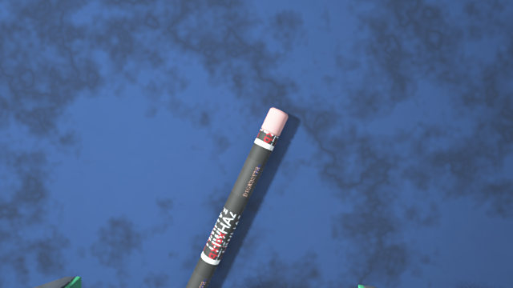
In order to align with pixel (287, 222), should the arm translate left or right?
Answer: right
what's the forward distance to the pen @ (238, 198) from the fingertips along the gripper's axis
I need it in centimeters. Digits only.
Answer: 5.7
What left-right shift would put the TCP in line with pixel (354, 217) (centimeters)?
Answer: right: 7.0
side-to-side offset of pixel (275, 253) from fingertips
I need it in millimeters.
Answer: right: 25
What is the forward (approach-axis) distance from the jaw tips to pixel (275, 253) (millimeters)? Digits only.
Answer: 67
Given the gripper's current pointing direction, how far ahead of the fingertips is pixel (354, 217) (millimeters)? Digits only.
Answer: 67
